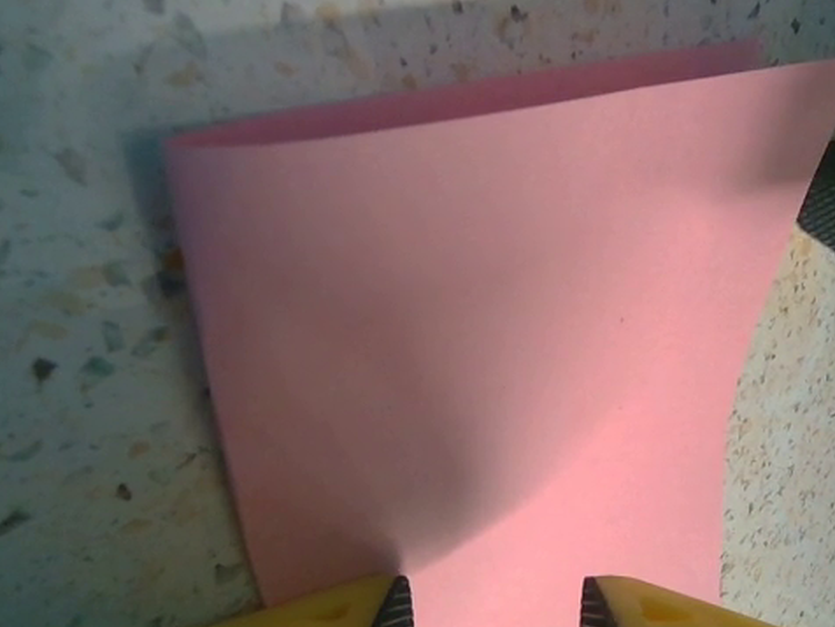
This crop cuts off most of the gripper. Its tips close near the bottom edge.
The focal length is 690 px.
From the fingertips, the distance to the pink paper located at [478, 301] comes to 4.2 cm.
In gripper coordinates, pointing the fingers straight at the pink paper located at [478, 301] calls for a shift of 0.2 cm left and 4.1 cm up.
